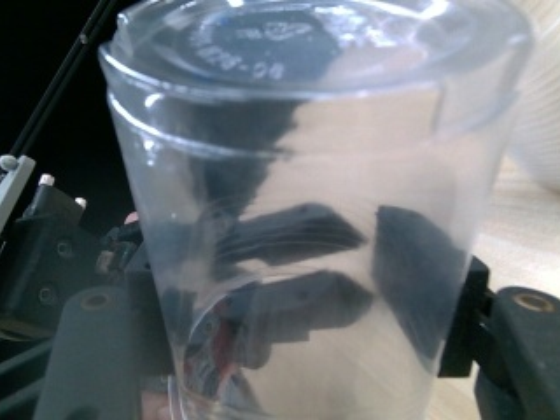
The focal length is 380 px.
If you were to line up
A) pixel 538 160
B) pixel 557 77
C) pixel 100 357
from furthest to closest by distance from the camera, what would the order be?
pixel 538 160 → pixel 557 77 → pixel 100 357

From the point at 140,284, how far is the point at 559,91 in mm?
171

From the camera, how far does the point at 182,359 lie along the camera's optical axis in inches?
2.79

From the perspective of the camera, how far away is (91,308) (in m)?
0.07

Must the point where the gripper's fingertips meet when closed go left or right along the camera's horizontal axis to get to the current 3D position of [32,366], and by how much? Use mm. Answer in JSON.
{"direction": "left", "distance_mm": 41}

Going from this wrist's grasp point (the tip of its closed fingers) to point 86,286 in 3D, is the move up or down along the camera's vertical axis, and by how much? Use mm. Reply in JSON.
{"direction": "down", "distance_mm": 27}

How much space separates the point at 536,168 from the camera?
0.20m

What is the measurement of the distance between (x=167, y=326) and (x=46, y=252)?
105 mm

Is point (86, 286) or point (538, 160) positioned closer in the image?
point (86, 286)

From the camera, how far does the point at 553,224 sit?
0.654ft

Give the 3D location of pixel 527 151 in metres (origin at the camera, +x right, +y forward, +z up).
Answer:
(0.117, 0.188, 0.028)

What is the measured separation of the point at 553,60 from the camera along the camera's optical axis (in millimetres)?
149

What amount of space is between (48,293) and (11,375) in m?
0.10

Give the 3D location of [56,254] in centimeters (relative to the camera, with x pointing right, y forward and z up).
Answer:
(-9.2, 15.1, -1.8)

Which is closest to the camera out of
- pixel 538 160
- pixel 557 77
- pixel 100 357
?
pixel 100 357

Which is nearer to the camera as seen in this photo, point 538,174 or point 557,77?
point 557,77

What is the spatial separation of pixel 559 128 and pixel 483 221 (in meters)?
0.08

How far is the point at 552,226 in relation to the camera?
0.655ft

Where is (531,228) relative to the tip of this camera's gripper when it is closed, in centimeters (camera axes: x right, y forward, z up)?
(13.0, 9.5, -0.3)

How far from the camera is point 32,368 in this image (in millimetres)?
59

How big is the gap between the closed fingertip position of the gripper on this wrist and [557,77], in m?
0.13

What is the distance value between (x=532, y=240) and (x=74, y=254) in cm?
22.3

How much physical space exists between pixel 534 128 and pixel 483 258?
8.0cm

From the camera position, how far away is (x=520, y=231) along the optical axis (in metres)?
0.21

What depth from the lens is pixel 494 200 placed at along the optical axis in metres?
0.23

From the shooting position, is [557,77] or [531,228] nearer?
[557,77]

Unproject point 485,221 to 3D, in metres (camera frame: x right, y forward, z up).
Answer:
(0.120, 0.231, -0.007)
